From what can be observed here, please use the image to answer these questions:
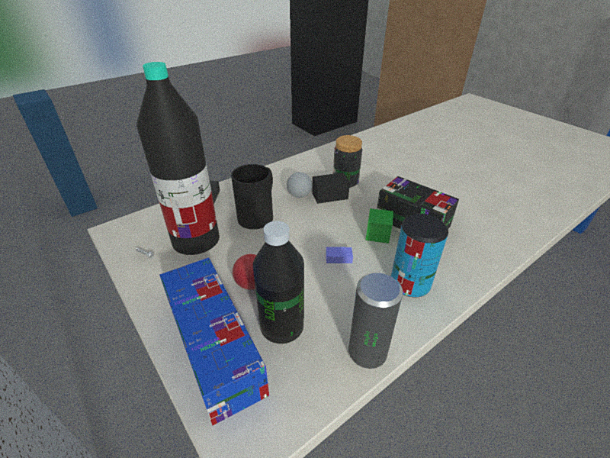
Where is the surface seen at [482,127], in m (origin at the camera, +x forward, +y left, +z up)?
(1.100, -0.525, 0.301)

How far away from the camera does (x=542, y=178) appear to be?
0.875 meters

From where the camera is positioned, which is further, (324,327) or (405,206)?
(405,206)

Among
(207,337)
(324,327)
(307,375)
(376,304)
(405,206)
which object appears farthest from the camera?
(405,206)

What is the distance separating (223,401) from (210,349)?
0.192 feet

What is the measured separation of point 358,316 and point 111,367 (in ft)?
4.605

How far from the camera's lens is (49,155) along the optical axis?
200.6 cm

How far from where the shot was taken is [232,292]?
0.597 metres

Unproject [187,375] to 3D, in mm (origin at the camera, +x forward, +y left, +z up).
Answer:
(486, 153, -192)

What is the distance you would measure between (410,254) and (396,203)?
0.602 ft

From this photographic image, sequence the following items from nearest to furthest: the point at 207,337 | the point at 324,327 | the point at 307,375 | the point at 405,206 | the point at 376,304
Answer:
1. the point at 376,304
2. the point at 207,337
3. the point at 307,375
4. the point at 324,327
5. the point at 405,206

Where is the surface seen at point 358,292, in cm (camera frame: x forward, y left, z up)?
(42.6, -6.2, -7.3)

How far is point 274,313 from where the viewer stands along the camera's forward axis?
0.482 m

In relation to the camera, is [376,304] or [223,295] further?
[223,295]

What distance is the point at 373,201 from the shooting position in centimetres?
79.7

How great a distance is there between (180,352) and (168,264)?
0.604ft

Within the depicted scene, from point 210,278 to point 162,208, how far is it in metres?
0.176

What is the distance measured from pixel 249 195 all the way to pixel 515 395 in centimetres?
133.3

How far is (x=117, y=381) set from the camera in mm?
1434

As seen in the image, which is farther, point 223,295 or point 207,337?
point 223,295

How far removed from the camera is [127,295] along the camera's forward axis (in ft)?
1.942

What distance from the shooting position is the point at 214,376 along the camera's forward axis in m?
0.411

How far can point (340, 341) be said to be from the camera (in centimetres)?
52.7
